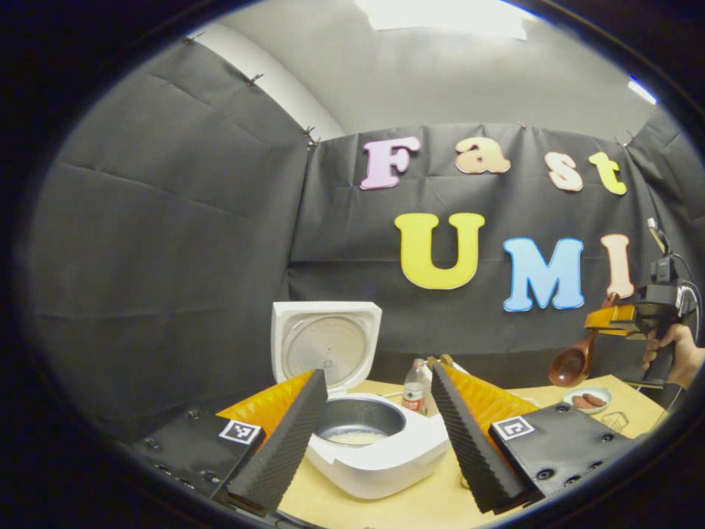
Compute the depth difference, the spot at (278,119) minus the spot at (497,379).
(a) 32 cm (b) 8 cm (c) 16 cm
(a) 32 cm
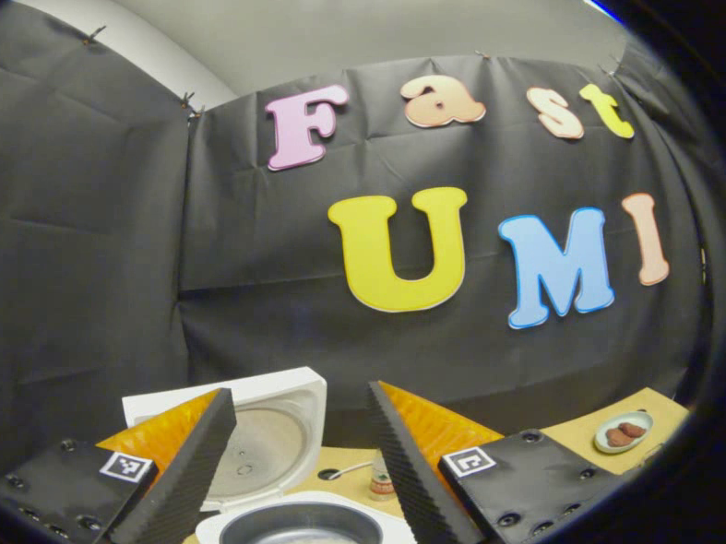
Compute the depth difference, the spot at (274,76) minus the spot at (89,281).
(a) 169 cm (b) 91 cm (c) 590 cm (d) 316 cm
(a) 169 cm
